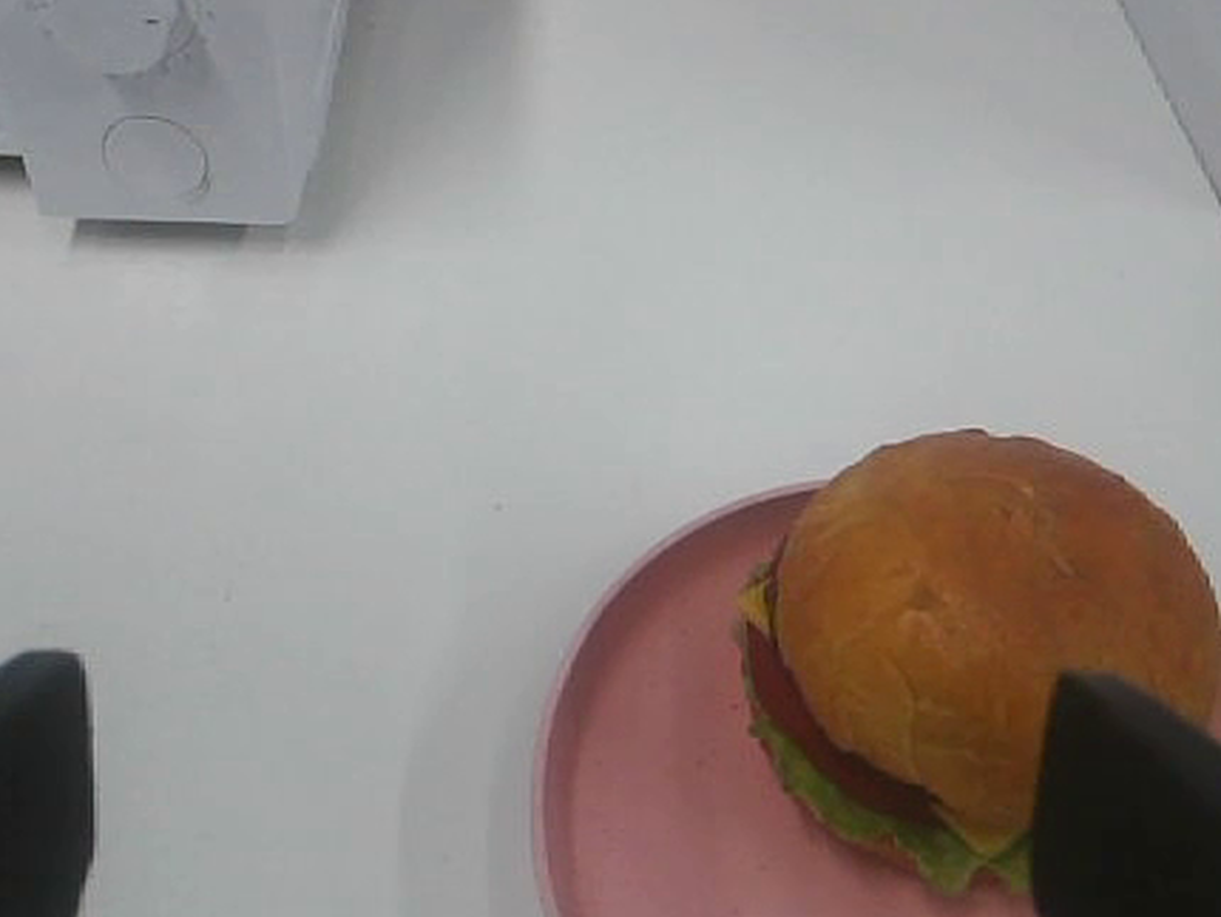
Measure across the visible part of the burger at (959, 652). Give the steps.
Real size ≈ 10.8 cm
Endpoints: (800, 800), (1138, 488)
Size in the image = √((1138 − 800)² + (800 − 488)²) = 460 px
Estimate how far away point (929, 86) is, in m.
0.594
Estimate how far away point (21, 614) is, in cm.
40.3
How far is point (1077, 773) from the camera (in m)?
0.114
